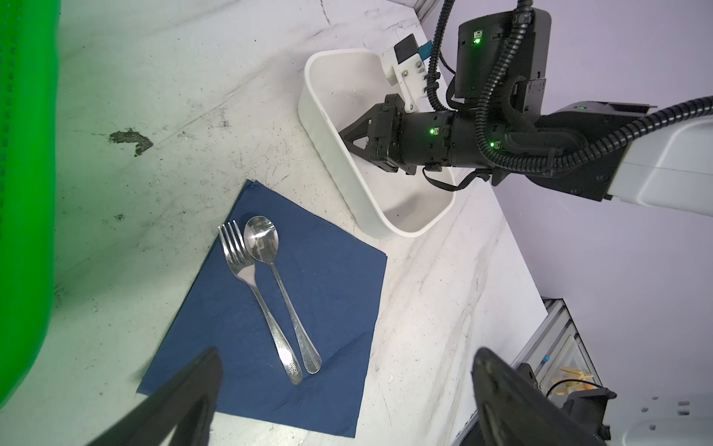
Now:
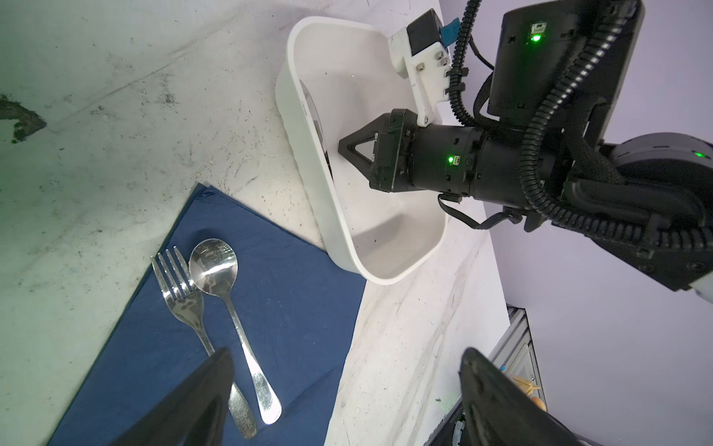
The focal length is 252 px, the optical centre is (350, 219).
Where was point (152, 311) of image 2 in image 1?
[219, 271]
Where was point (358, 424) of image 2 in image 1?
[393, 390]
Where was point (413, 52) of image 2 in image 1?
[399, 62]
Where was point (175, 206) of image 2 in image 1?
[232, 195]
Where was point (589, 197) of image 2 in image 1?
moved
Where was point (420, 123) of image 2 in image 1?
[407, 109]
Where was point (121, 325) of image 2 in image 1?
[199, 278]
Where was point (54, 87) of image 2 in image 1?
[157, 122]
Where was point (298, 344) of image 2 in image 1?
[331, 307]
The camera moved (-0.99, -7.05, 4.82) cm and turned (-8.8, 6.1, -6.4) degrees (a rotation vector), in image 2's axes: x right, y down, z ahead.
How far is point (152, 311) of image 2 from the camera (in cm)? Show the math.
In image 1: (219, 271)
Lens distortion: small
With the camera's turn undone = (219, 271) rotated by (8.8, -6.1, 6.4) degrees = (182, 217)
Parallax in y = 217 - 311 = -94 px
Pixels from centre = 217 - 219 = -2 px
Depth = (focal length * move down - pixels from centre * move ahead) / parallax = (252 * (-7.05) - (-2) * 4.82) / (-94) = (-1776.6 - (-9.64)) / (-94) = -1766.96 / (-94) = 18.8 cm
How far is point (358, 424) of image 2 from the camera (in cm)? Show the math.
In image 1: (393, 390)
Lens distortion: small, but non-square pixels can throw off triangulation
Depth by eye ≈ 28.4 cm
